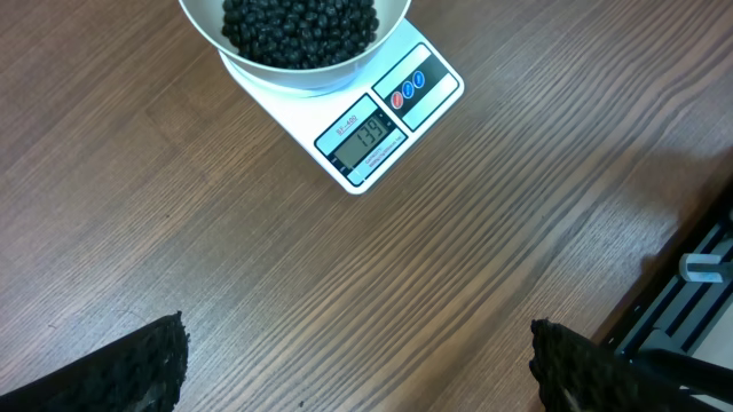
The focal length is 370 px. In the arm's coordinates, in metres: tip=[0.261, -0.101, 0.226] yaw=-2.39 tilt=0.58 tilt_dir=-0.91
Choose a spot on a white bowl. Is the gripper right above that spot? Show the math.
White bowl: pixel (199, 17)
Where the gripper would land: (349, 276)
Gap right in the image: about -0.109 m
Gap up in the image: about 0.181 m
Image right, in the arm's axes = (cos(yaw), sin(yaw)) = (cos(-2.39), sin(-2.39)) = (-0.731, -0.683)
Image up, in the arm's axes = (-sin(yaw), cos(yaw)) = (0.683, -0.731)
Move = gap right * image right + gap up * image up = -0.109 * (-0.731, -0.683) + 0.181 * (0.683, -0.731) = (0.203, -0.058) m
Target = tip + move = (0.261, -0.101) + (0.203, -0.058) = (0.464, -0.159) m
Length of the move = sqrt(0.203^2 + (-0.058)^2) = 0.211 m
Lined up (within 0.02 m)? 0.211 >= 0.02, so no
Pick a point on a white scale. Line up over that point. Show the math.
White scale: pixel (357, 125)
Where the gripper would land: (349, 276)
Gap right in the image: about 0.005 m
Gap up in the image: about 0.132 m
Image right, in the arm's axes = (cos(yaw), sin(yaw)) = (cos(-2.39), sin(-2.39)) = (-0.731, -0.683)
Image up, in the arm's axes = (-sin(yaw), cos(yaw)) = (0.683, -0.731)
Move = gap right * image right + gap up * image up = 0.005 * (-0.731, -0.683) + 0.132 * (0.683, -0.731) = (0.087, -0.100) m
Target = tip + move = (0.261, -0.101) + (0.087, -0.100) = (0.348, -0.201) m
Length of the move = sqrt(0.087^2 + (-0.100)^2) = 0.133 m
Already lined up (within 0.02 m)? 0.133 >= 0.02, so no
